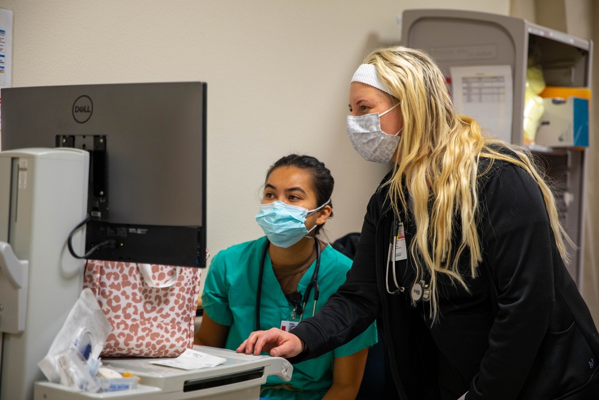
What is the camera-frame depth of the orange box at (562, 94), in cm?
330.3
